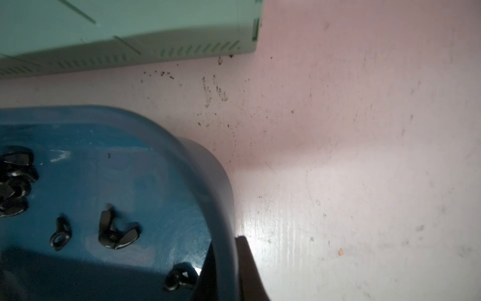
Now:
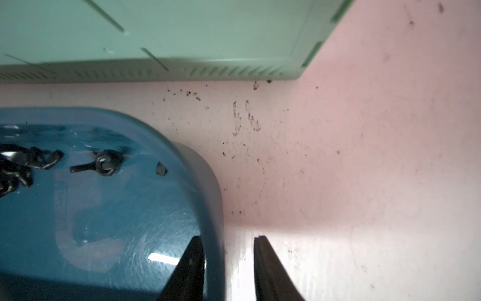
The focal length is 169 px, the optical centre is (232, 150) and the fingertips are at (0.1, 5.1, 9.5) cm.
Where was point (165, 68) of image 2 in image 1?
[137, 52]
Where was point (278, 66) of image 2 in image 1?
[233, 41]
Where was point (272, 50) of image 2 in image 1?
[222, 29]
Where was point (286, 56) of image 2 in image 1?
[235, 32]
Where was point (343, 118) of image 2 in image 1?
[294, 82]
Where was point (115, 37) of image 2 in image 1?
[89, 28]
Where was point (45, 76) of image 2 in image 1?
[30, 70]
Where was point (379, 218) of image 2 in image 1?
[327, 162]
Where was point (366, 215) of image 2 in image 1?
[317, 160]
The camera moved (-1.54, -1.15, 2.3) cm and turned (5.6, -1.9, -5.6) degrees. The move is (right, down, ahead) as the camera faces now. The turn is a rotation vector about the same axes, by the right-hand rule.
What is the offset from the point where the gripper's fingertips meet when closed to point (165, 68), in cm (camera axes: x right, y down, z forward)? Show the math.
In image 1: (137, 52)
Lens distortion: small
Without the rotation = (137, 52) rotated by (-5.6, 1.9, 5.6) degrees = (157, 67)
Disparity in x = 157 - 165 = -8 px, too small to triangulate
Depth by eye ~ 10.2 cm
Right of the camera ~ -4.1 cm
Down from the camera ~ -4.6 cm
From the fingertips = (right, down, depth) - fingertips = (-4.1, -4.6, 10.2) - (0.1, 5.1, 9.5) = (-4.2, -9.7, 0.7) cm
Would the fingertips close on that exact spot? no
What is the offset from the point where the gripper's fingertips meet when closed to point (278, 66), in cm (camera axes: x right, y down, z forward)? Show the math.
In image 1: (233, 41)
Lens distortion: small
Without the rotation = (233, 41) rotated by (-5.6, 1.9, 5.6) degrees = (248, 64)
Disparity in x = 248 - 278 = -30 px
Pixels from centre = 248 - 232 = 16 px
Depth = (focal length * move right - pixels from centre * move ahead) / disparity = (169 * (-1.54) - 16 * 2.3) / (-30) = (-260.26 - 36.8) / (-30) = -297.06 / (-30) = 9.9 cm
Right of the camera ~ 2.7 cm
Down from the camera ~ -4.6 cm
From the fingertips = (right, down, depth) - fingertips = (2.7, -4.6, 9.9) - (0.1, 5.1, 9.5) = (2.6, -9.7, 0.4) cm
Would the fingertips close on that exact spot? no
